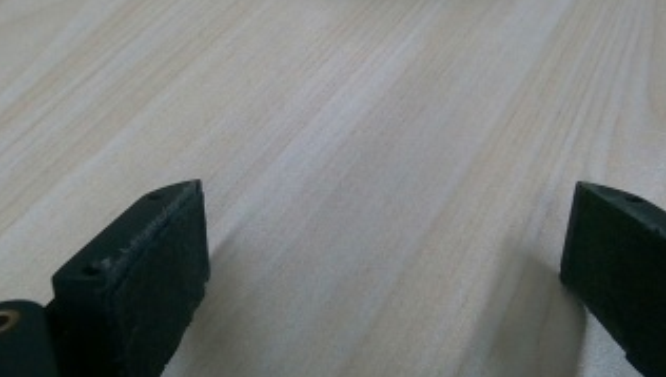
Q1. Camera distance of the spot at pixel x=498, y=352? No need to be exact. Answer in a sentence.
A1. The depth is 10 cm.

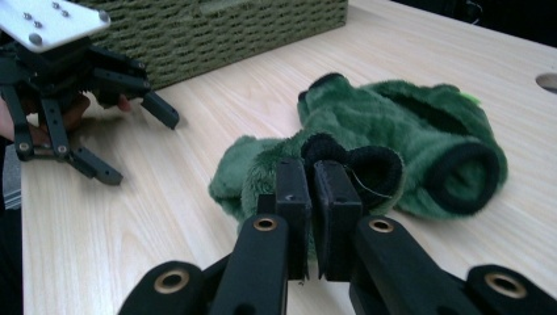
Q2. Camera distance of the spot at pixel x=208, y=152? No need to be exact. Answer in a sentence.
A2. The depth is 28 cm.

